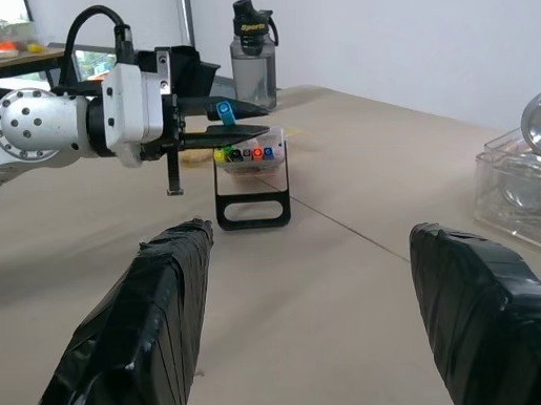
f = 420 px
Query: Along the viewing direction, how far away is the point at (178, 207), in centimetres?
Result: 46.9 centimetres
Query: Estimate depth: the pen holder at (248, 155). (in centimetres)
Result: 40.2 centimetres
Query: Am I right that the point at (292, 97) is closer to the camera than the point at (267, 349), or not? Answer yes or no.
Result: No
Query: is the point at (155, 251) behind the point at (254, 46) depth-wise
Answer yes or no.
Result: No
